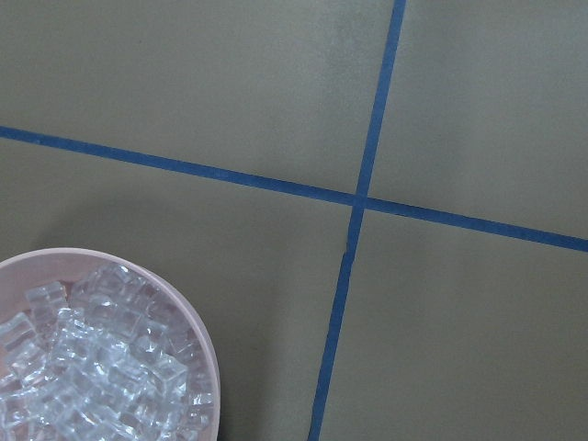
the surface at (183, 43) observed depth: 37.8 centimetres.
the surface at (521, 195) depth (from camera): 35.6 centimetres.
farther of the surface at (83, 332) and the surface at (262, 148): The surface at (262, 148).
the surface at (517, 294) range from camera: 35.2 centimetres.
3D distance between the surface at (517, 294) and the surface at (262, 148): 24.7 centimetres.
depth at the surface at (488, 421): 34.8 centimetres.
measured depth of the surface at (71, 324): 31.6 centimetres.
